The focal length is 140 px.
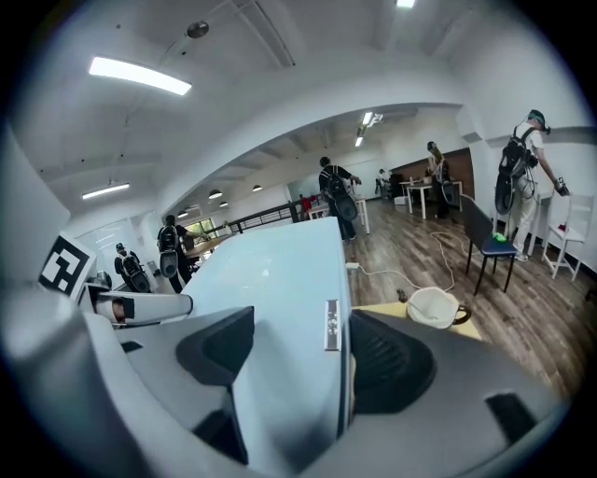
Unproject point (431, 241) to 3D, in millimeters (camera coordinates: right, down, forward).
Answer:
(1961, 30, 1663)

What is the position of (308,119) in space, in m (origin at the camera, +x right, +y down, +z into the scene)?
(0.110, -1.807, 1.729)

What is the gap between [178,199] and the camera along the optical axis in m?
2.92

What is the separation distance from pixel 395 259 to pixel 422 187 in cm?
193.7

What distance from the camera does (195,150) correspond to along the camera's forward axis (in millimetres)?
2304

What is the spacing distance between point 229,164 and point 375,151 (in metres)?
5.24

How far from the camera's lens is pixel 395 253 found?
5.711 ft

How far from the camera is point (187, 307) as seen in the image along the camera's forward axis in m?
0.12

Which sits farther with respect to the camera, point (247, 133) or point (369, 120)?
point (369, 120)

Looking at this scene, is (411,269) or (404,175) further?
(404,175)

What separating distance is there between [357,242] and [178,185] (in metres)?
4.34

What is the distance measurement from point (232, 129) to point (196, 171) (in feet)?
4.13

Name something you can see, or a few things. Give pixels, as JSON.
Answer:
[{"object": "board", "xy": [280, 290]}]

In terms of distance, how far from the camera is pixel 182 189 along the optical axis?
275.9 cm

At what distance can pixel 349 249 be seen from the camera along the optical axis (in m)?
2.27

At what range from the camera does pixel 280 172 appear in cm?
566.7

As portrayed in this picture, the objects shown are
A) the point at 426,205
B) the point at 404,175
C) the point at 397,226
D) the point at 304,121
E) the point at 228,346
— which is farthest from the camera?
the point at 404,175

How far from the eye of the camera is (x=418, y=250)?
159.9 centimetres
